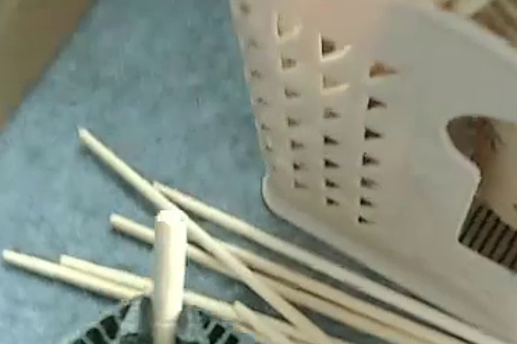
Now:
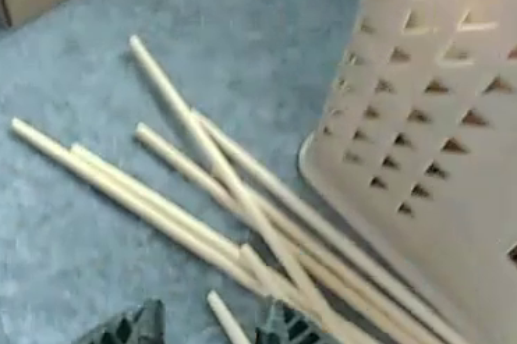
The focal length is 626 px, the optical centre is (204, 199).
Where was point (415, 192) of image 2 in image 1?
[363, 204]
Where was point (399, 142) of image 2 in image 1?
[328, 165]
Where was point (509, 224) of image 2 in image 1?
[445, 216]
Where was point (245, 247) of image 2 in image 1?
[237, 302]
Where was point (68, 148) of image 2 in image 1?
[57, 261]
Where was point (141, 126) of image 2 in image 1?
[113, 215]
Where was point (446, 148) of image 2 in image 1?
[365, 162]
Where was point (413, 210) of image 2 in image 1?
[368, 220]
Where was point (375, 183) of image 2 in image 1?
[330, 202]
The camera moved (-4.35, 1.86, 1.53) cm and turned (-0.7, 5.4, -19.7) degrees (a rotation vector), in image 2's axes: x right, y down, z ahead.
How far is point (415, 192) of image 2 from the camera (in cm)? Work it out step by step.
In image 1: (363, 204)
Lens distortion: small
Corrected for the turn = (363, 204) rotated by (0.7, -5.4, 19.7) degrees = (293, 239)
Disparity in x = 293 − 415 = -122 px
Pixels from centre = 293 − 204 = 89 px
Depth = (focal length × move right − pixels from centre × move ahead) / disparity = (626 × (-4.35) − 89 × 1.53) / (-122) = (-2723.1 − 136.17) / (-122) = -2859.27 / (-122) = 23.4 cm
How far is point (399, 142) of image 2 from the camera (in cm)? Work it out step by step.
In image 1: (328, 165)
Lens distortion: small
Corrected for the turn = (328, 165) rotated by (0.7, -5.4, 19.7) degrees = (274, 191)
Disparity in x = 274 − 399 = -125 px
Pixels from centre = 274 − 204 = 70 px
Depth = (focal length × move right − pixels from centre × move ahead) / disparity = (626 × (-4.35) − 70 × 1.53) / (-125) = (-2723.1 − 107.1) / (-125) = -2830.2 / (-125) = 22.6 cm
